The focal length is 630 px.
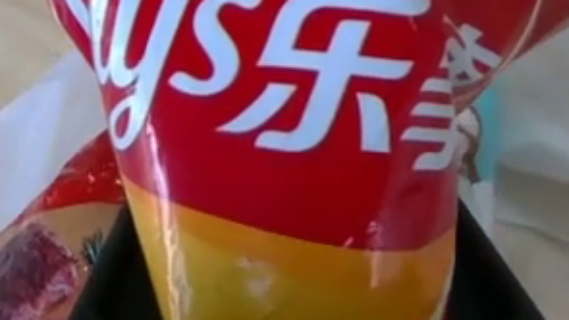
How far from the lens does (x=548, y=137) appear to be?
0.241 meters

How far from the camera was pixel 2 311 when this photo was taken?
0.106 m

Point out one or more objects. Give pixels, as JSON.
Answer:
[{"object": "chip bag", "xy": [286, 143]}]

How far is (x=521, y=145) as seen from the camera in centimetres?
24.2

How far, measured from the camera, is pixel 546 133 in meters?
0.242

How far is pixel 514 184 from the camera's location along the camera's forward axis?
241mm

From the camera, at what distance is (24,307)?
10.4cm

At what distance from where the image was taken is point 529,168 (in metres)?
0.237

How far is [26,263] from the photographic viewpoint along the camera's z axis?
11.0cm
